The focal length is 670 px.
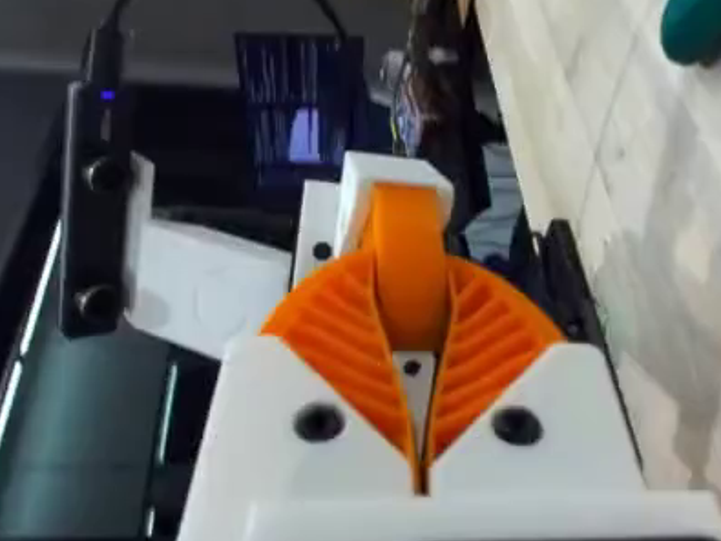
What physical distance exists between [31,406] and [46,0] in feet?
5.05

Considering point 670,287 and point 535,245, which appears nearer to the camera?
point 670,287

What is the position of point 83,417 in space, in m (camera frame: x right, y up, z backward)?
(-1.000, -0.530, -2.502)

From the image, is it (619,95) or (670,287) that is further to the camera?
(619,95)

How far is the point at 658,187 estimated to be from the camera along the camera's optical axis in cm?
36.1

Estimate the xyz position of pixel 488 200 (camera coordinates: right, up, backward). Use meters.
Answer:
(0.167, 0.092, -0.859)

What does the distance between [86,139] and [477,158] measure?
0.62 metres

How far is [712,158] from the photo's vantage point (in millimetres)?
309

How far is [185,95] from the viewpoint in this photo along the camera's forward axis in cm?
318.2

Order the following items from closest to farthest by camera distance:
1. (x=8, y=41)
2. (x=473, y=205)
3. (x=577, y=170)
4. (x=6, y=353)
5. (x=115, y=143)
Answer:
(x=115, y=143), (x=577, y=170), (x=473, y=205), (x=6, y=353), (x=8, y=41)

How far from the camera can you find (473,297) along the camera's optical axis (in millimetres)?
173

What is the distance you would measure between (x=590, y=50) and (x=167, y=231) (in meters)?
0.32

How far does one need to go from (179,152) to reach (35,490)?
152.2 cm

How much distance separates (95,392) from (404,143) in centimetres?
193.5

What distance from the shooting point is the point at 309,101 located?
223.2cm

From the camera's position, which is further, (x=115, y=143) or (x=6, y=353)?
(x=6, y=353)

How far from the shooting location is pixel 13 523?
89.71 inches

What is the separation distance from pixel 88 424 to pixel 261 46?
1.48 metres

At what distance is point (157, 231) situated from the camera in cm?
33.7

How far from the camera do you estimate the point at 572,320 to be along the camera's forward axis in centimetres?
44.3

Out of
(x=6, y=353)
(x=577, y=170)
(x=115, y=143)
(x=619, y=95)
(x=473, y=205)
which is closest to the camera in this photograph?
(x=115, y=143)

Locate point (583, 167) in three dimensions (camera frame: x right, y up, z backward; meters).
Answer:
(0.160, 0.074, -0.469)

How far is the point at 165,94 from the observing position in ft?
10.41
